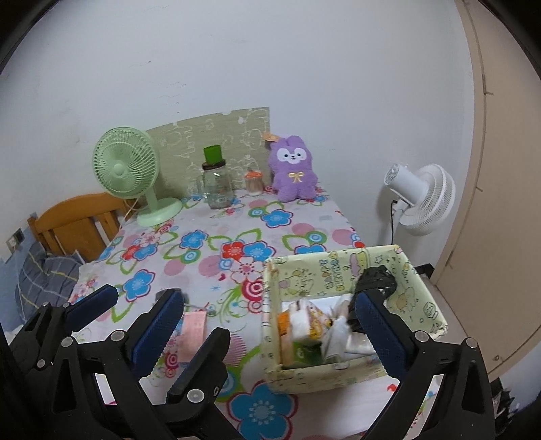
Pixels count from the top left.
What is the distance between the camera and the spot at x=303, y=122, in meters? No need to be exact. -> 0.63 meters
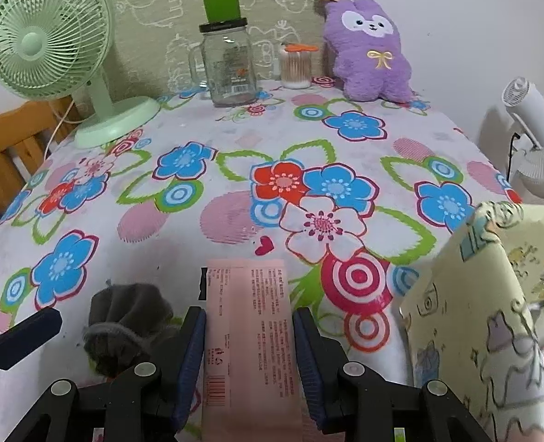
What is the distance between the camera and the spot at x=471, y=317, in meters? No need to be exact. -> 0.08 meters
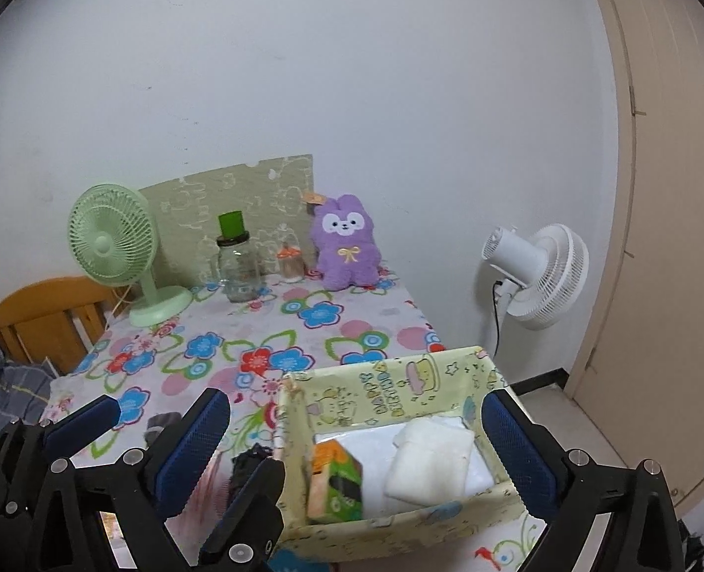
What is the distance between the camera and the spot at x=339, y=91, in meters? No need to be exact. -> 0.61 meters
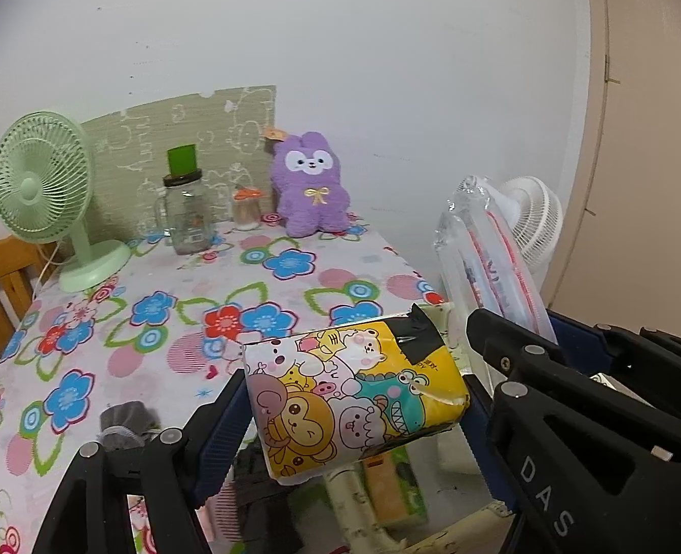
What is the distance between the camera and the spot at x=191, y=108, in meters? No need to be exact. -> 0.51 meters
